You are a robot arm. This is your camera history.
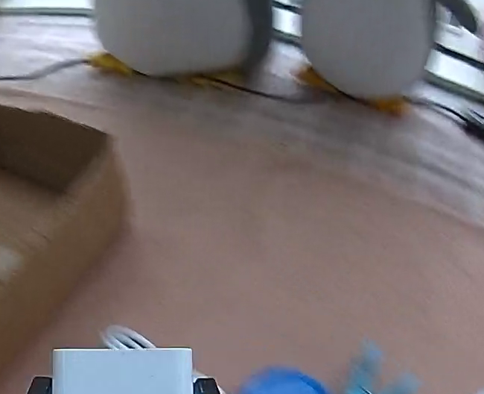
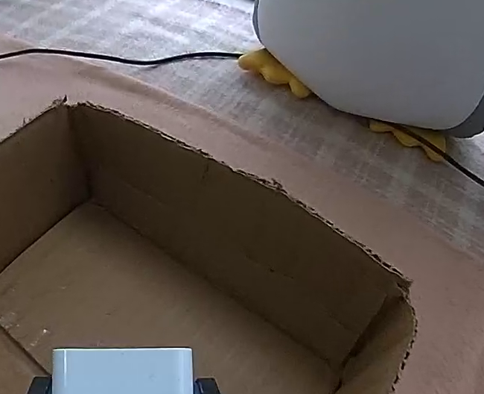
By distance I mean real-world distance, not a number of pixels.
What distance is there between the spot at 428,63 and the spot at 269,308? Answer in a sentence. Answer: The 3D distance between the spot at 428,63 and the spot at 269,308 comes to 176 mm.
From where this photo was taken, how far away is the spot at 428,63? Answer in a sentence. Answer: In camera coordinates, the spot at 428,63 has a depth of 254 mm.
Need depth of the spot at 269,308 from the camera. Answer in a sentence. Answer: From the lens, the spot at 269,308 is about 190 mm away.
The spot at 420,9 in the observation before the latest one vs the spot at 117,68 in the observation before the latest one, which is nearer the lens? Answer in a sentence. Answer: Looking at the spot at 420,9 in the observation before the latest one and the spot at 117,68 in the observation before the latest one, what sits nearer the lens is the spot at 420,9 in the observation before the latest one.
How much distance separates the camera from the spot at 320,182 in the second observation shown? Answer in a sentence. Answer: The spot at 320,182 in the second observation shown appears at a camera distance of 262 mm.
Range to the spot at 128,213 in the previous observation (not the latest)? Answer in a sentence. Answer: Measured from the camera, the spot at 128,213 in the previous observation (not the latest) is 284 mm away.
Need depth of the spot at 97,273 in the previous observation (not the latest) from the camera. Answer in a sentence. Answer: Along the camera's viewing axis, the spot at 97,273 in the previous observation (not the latest) is 266 mm out.
